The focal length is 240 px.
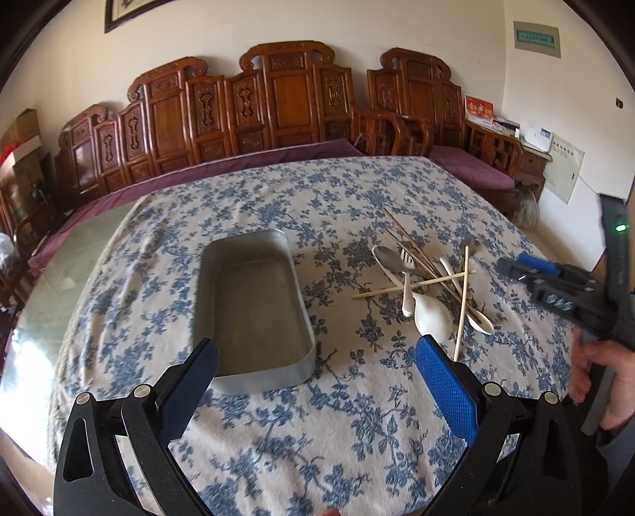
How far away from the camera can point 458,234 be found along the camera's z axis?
0.417 meters

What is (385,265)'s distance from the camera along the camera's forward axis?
1.141 ft

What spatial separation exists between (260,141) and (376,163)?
78.6cm

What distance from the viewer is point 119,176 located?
1057 mm

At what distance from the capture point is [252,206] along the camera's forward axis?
50.3cm

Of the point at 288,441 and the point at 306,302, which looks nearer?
the point at 288,441

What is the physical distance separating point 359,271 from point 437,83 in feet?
5.218

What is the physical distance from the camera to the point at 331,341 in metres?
0.274

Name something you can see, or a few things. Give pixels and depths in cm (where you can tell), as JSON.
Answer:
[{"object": "grey metal tray", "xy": [254, 369]}, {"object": "tablecloth", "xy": [318, 437], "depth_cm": 19.5}]

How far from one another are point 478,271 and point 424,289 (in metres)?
0.123

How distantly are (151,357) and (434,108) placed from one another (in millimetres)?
1771

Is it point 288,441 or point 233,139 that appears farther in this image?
point 233,139

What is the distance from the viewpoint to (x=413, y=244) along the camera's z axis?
395mm

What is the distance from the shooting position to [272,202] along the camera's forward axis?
513 mm

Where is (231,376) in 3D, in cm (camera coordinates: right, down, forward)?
(-7.5, 9.3, 19.0)

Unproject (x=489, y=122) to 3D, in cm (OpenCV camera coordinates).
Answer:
(126.0, -108.1, 120.8)

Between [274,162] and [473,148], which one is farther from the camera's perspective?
[473,148]

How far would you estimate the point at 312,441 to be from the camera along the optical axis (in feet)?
0.627
